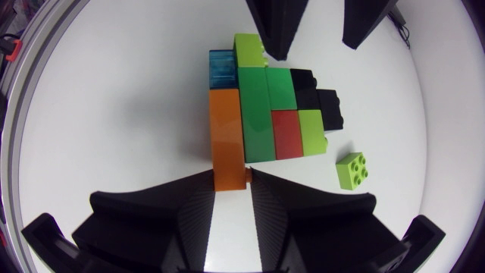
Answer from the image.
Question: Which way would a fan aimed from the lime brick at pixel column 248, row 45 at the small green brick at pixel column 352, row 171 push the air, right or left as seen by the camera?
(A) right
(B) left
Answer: (A)

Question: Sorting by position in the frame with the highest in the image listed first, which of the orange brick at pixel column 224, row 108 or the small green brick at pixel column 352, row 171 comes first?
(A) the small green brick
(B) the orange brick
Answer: (B)

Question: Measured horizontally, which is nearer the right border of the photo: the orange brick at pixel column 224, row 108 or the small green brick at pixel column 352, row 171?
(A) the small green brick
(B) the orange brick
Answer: (A)

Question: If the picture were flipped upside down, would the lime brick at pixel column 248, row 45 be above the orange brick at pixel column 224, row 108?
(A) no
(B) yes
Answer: (A)

